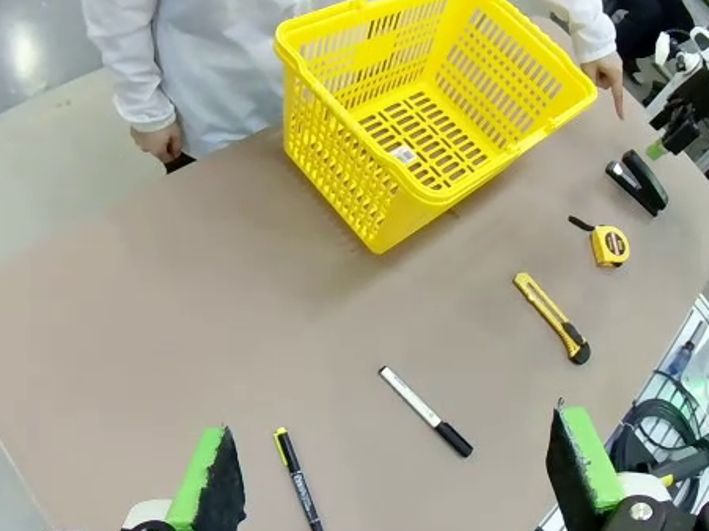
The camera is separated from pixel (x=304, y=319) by 62.4cm.
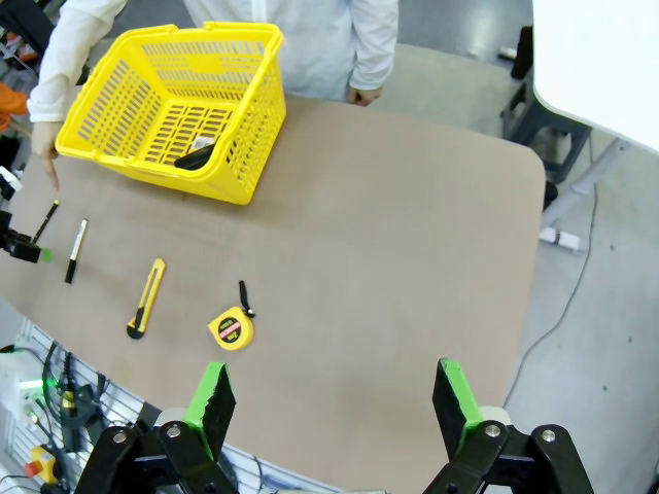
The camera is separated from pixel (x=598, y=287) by 129.2cm.
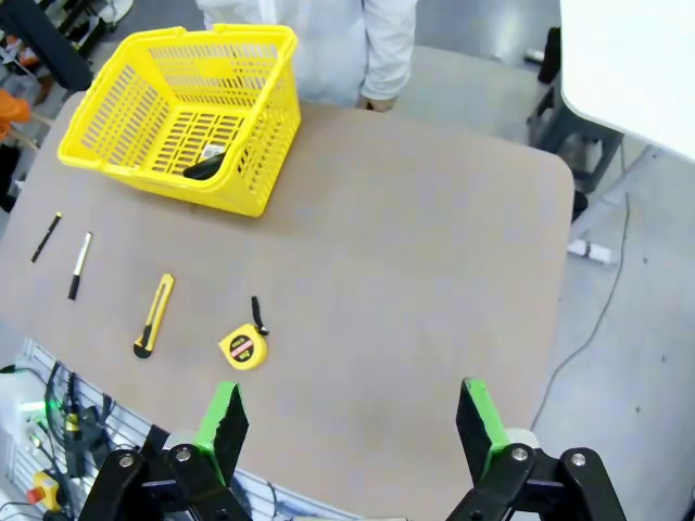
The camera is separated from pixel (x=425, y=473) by 47.6cm.
